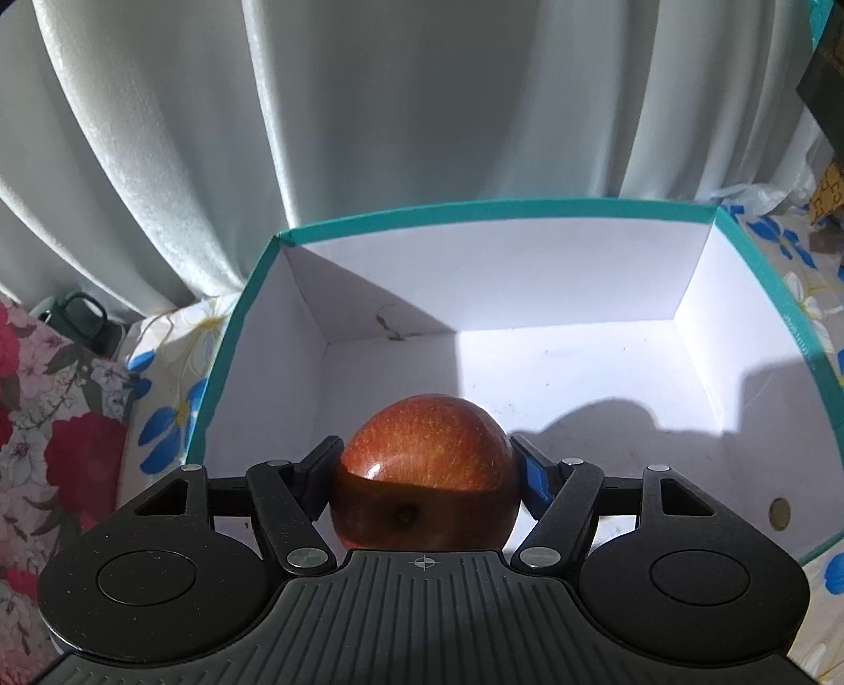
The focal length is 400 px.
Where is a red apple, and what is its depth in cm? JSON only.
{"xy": [426, 477], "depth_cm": 10.6}
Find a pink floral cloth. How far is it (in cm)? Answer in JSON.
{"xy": [86, 414], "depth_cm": 23.6}
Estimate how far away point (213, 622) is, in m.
0.042
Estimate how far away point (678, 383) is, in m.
0.238
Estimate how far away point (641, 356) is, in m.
0.255
